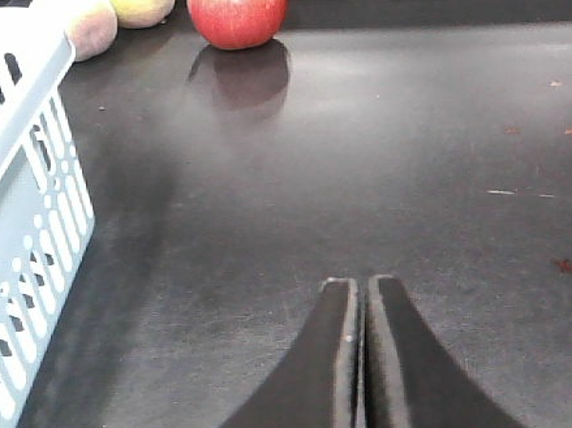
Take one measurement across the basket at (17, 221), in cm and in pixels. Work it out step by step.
True span ≈ 24.4 cm
Edge pixels: (17, 8), (17, 420)
Apparent span = 420 − 8 = 412 px
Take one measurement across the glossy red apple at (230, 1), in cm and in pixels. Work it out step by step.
True span ≈ 10.2 cm
Edge pixels: (186, 1), (287, 1)
Apparent span = 287 − 186 = 101 px
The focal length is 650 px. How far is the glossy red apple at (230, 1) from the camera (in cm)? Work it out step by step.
Depth = focal length × true span / apparent span = 650 × 10.2 / 101 = 65.6 cm
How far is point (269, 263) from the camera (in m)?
0.440
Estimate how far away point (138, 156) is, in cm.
54.8
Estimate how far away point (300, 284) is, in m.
0.424
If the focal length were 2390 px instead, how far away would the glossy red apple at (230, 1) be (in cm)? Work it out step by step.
Depth = focal length × true span / apparent span = 2390 × 10.2 / 101 = 241.4 cm
